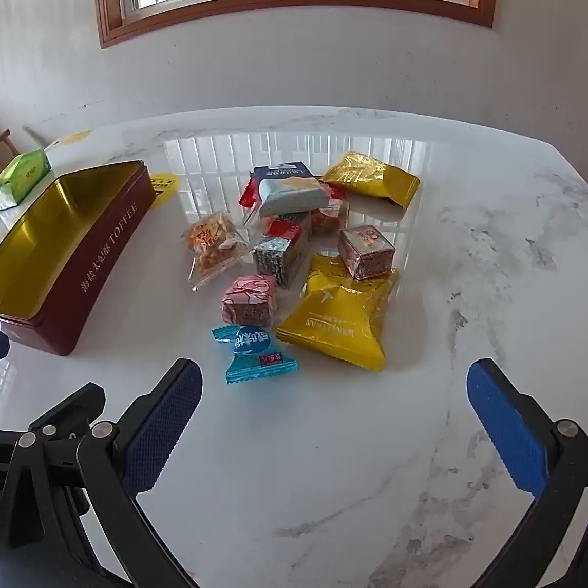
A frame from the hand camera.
Prompt: The yellow foil pack seen at column 362, row 174: how long? Roughly is fine.
Response: approx. 10 cm

Prompt: Out of the blue twist-wrapped candy and the yellow foil pack seen at column 362, row 174, which one is the farther away?
Response: the yellow foil pack

